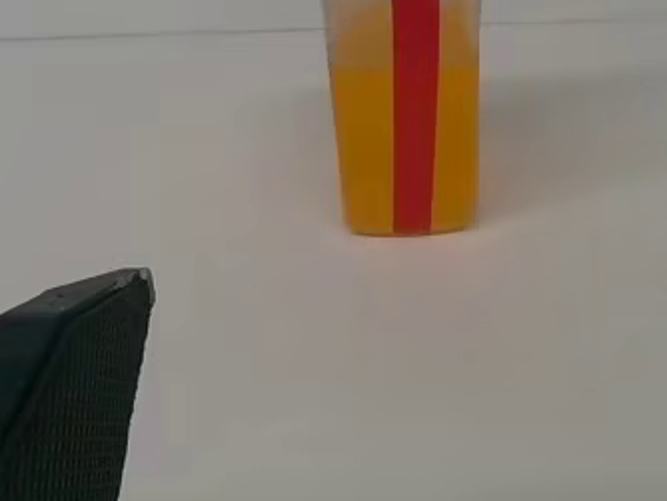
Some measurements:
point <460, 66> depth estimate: 205mm
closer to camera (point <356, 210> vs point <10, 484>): point <10, 484>
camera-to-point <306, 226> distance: 245mm
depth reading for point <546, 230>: 233mm
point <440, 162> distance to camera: 224mm
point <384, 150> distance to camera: 223mm
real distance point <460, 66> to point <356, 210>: 54mm
